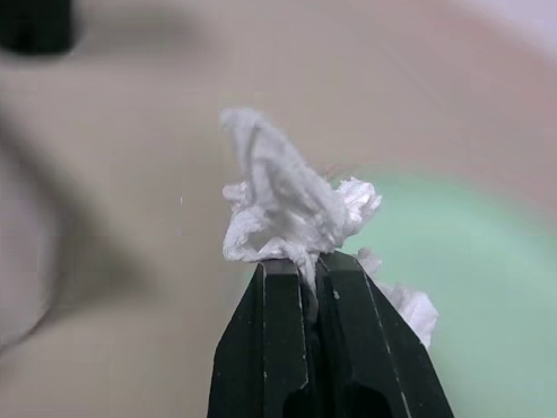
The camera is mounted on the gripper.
1. Is the spot at pixel [96, 294] set back farther from the camera than the spot at pixel [460, 205]?
A) No
B) Yes
A
2. Report the point-to-point distance between the spot at pixel [23, 166] and the spot at pixel [363, 299].
A) 0.261 metres
B) 0.183 metres
B
3. Give me the range from the camera to the spot at pixel [315, 200].
A) 0.350 metres
B) 0.092 metres
C) 0.180 metres
B
